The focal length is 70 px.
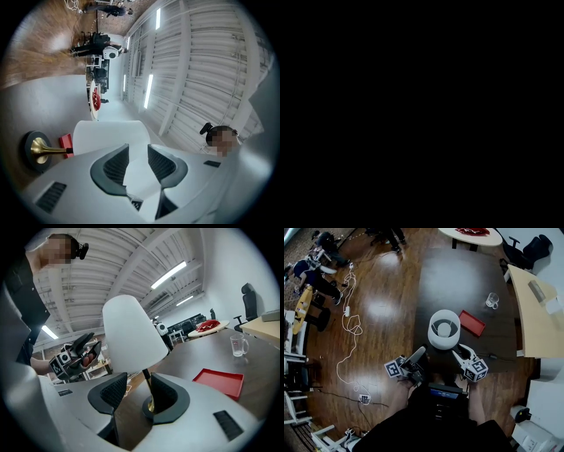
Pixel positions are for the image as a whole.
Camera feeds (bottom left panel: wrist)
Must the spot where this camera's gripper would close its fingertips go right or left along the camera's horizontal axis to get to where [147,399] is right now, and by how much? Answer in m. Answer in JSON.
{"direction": "right", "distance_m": 0.048}

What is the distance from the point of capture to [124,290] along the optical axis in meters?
2.242

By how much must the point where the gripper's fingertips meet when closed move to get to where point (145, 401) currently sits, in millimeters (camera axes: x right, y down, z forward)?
(39, 268, 166)

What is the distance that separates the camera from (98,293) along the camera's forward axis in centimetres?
179.8

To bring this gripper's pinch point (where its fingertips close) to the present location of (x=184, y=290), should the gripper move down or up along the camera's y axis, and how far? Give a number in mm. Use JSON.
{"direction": "up", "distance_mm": 3168}

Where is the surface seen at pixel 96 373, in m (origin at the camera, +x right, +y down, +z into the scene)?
(-2.567, 1.925, 3.303)

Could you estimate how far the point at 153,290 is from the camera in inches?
106.18

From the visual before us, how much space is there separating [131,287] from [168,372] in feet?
9.677

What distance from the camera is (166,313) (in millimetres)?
5023

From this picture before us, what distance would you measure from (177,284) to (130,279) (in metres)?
2.707

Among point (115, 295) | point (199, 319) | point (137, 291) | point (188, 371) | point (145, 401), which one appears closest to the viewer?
point (145, 401)

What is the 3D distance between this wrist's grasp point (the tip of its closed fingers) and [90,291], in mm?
2743

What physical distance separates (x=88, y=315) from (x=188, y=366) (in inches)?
154.19

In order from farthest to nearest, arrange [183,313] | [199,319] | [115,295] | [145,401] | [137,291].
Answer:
[183,313], [199,319], [137,291], [115,295], [145,401]

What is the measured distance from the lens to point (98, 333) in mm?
3881

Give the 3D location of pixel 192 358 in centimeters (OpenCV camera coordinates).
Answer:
(46.0, 15.6, 47.6)

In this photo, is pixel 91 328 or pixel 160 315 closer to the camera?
pixel 91 328

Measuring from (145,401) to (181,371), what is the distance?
31.3 centimetres

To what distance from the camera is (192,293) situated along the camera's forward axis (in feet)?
11.436

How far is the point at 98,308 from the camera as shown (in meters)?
2.614

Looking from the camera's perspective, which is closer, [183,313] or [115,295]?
[115,295]

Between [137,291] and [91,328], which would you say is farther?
[91,328]

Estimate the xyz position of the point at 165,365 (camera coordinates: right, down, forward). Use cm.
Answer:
(24.9, 24.0, 59.3)

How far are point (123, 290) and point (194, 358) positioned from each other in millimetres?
2987

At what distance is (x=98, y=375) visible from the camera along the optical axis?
326.1 centimetres

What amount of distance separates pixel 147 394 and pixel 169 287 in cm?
424.4

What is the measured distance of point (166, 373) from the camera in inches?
18.37
